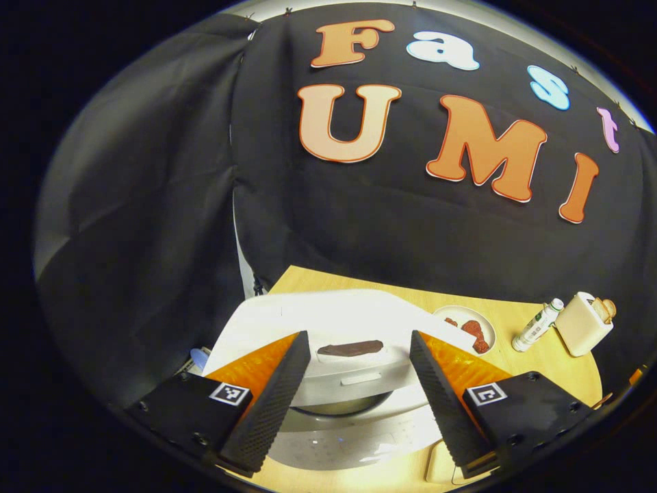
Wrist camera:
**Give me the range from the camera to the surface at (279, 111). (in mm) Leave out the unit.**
619

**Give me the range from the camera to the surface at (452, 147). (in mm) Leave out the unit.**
487

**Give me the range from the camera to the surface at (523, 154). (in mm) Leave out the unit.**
395

